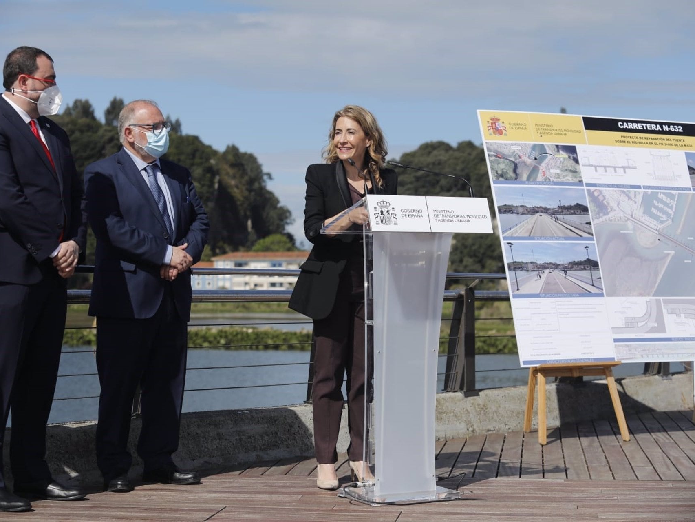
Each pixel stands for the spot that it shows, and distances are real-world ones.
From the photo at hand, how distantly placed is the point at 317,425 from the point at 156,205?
1.22 meters

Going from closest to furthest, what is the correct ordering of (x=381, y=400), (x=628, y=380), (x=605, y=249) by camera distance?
(x=381, y=400), (x=605, y=249), (x=628, y=380)

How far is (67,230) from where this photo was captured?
3934 millimetres

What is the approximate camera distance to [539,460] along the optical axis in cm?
508

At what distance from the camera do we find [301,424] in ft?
16.8

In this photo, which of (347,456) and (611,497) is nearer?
(611,497)

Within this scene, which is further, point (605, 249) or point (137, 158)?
point (605, 249)

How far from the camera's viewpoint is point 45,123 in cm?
397

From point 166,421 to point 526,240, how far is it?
7.79 feet

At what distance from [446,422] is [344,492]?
1858 millimetres

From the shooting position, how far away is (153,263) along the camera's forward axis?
411 cm

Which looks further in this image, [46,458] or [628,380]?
[628,380]

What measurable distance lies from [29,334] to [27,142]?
77 centimetres

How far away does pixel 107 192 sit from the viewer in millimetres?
4146

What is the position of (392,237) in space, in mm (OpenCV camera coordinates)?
(182, -93, 3815)

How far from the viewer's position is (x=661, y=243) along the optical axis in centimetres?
587

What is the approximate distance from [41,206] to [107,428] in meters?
1.02

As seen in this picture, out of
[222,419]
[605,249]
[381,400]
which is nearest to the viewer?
[381,400]

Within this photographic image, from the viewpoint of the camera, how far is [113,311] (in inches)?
160

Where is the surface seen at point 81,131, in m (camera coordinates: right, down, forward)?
(-20.20, -9.82, 71.80)

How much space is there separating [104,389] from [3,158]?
109cm

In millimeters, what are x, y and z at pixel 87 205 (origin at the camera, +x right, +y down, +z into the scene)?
(-1139, -241, 4145)

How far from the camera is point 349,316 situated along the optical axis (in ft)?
13.9
